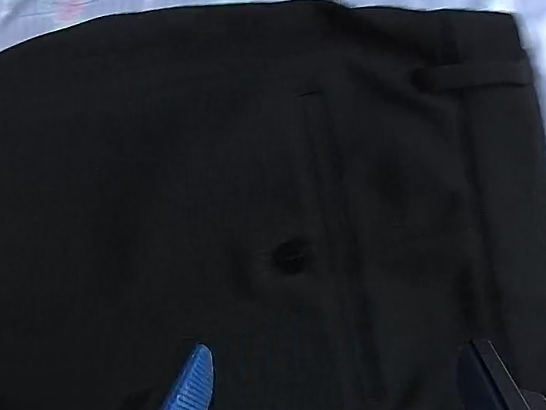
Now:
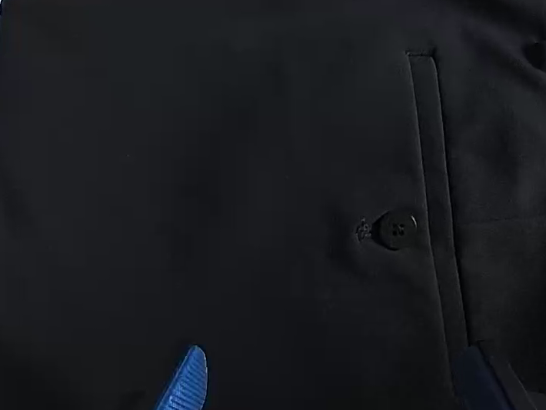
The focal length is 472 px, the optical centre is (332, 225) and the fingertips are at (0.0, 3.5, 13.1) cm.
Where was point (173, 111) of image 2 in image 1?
[94, 165]
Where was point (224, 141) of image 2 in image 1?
[136, 188]
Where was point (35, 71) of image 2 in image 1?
out of view
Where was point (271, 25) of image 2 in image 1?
[173, 78]
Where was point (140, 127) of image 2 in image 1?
[69, 181]
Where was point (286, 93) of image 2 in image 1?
[186, 140]
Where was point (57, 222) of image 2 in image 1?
[13, 266]
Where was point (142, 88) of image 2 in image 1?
[69, 147]
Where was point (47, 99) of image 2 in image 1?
out of view
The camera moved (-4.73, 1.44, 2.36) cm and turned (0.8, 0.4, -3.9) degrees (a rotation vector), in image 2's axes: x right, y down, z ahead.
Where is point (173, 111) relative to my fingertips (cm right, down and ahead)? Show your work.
Same point in image 1: (94, 165)
Lens distortion: too large to triangulate
Estimated depth ≈ 18.1 cm
Right of the camera ≈ -6.5 cm
Down from the camera ≈ -4.7 cm
Offset = (right, down, depth) - fingertips = (-6.5, -4.7, 18.1) - (0.0, 3.5, 13.1) = (-6.5, -8.2, 5.0) cm
Between the fingers? no
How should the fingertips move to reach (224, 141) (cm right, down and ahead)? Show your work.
Same point in image 1: (136, 188)
Lens distortion: too large to triangulate
Estimated depth ≈ 18.2 cm
Right of the camera = (x - centre x) * depth / focal length = (224 - 332) * 18.2 / 472 = -4.2 cm
Down from the camera = (y - centre y) * depth / focal length = (141 - 225) * 18.2 / 472 = -3.2 cm
Offset = (right, down, depth) - fingertips = (-4.2, -3.2, 18.2) - (0.0, 3.5, 13.1) = (-4.2, -6.7, 5.1) cm
Between the fingers? no
